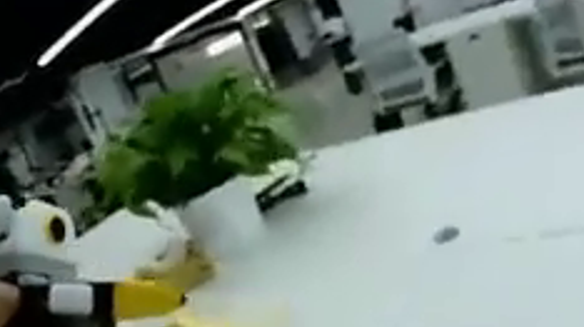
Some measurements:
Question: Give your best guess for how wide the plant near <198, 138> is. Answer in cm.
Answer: about 18.4 cm

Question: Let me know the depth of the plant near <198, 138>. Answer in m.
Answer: about 0.874 m

